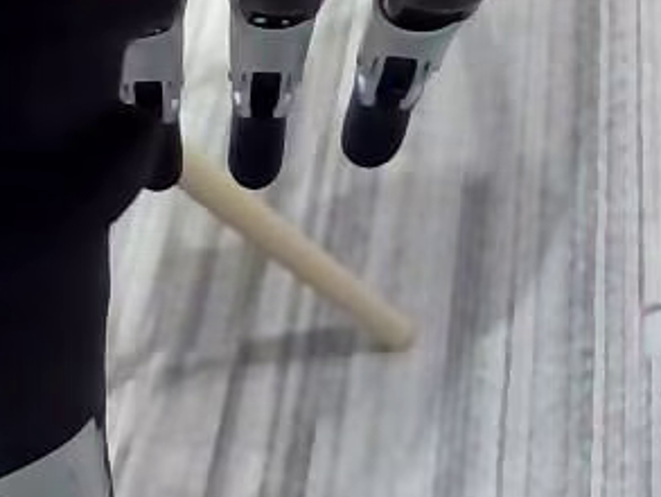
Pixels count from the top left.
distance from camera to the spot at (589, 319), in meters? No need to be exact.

0.43 m or so.

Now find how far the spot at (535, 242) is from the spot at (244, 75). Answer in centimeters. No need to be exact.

It comes to 36 cm.

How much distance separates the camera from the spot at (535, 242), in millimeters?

I'd estimate 483 mm.

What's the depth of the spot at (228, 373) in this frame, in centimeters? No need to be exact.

Looks like 60 cm.

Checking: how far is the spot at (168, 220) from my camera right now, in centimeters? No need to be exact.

The spot at (168, 220) sits about 80 cm away.

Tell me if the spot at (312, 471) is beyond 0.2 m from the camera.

yep

